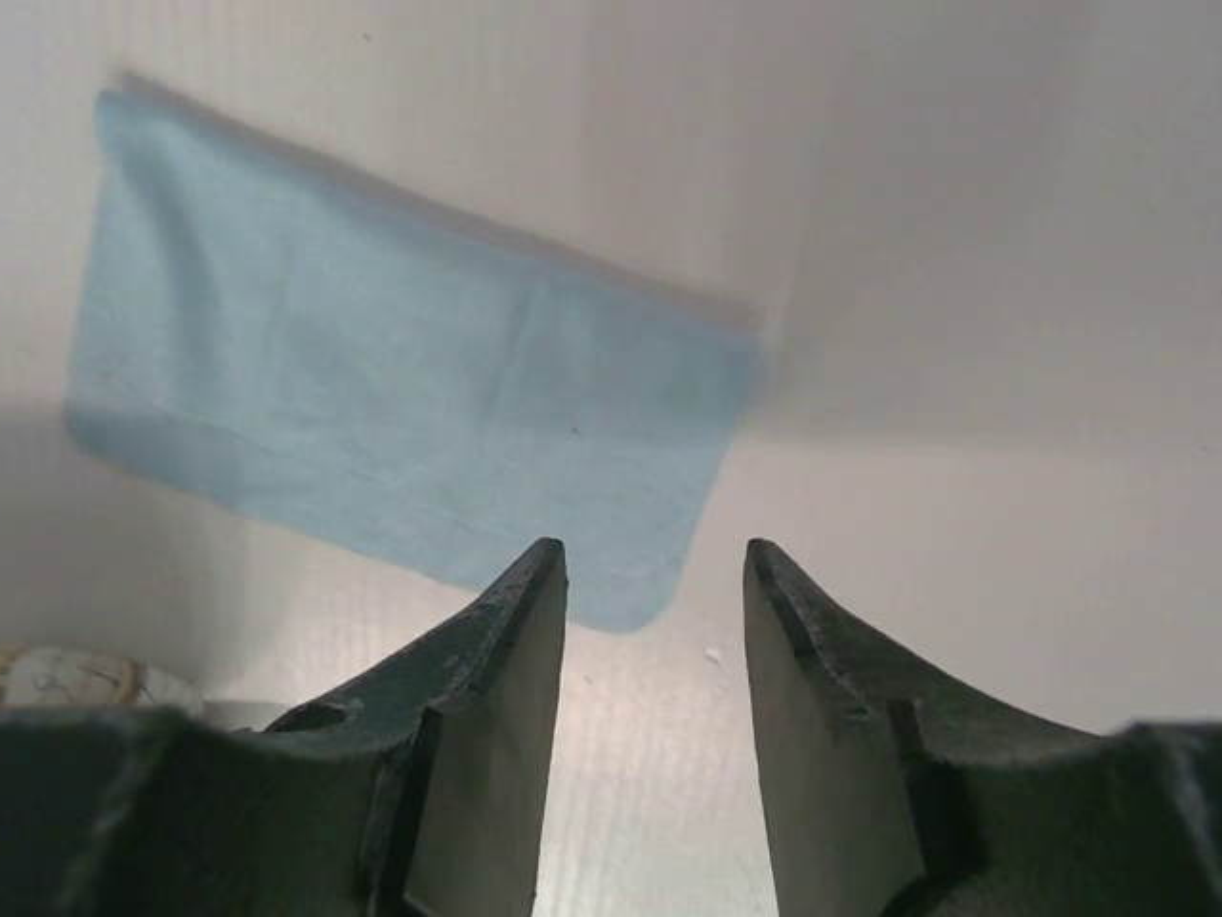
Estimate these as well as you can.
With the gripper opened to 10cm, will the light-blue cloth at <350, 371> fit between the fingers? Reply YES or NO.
YES

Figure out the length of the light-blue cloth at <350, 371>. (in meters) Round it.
approx. 0.14m

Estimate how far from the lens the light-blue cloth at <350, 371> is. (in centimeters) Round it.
approx. 17cm

